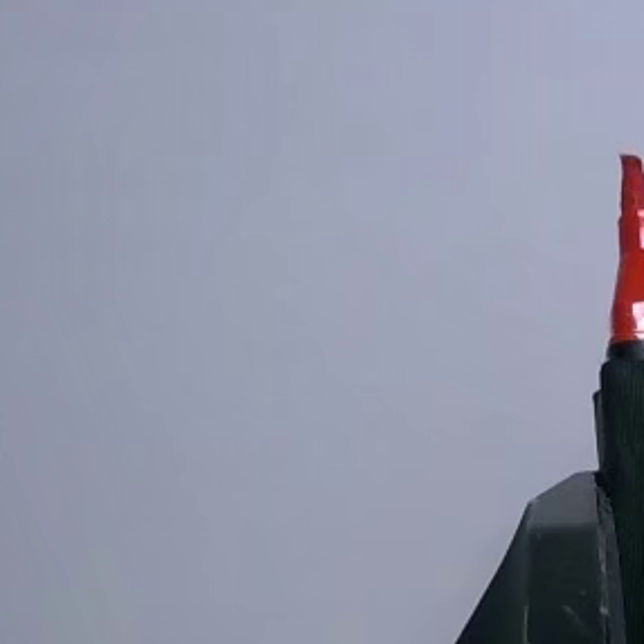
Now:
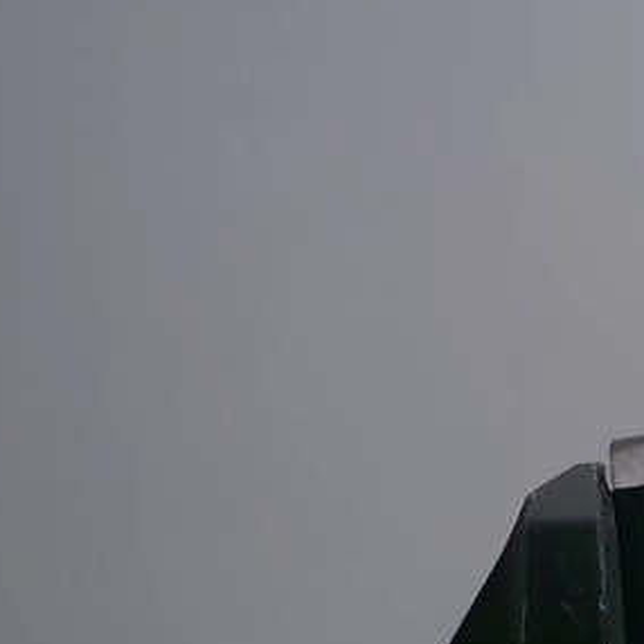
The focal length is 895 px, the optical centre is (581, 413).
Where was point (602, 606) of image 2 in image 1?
on the gripper
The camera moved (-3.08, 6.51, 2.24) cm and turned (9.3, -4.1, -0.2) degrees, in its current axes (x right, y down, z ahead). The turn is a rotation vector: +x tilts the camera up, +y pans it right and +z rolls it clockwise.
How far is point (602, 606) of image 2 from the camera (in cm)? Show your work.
In image 1: it moves with the camera, so can't triangulate
Depth ≈ 6.9 cm
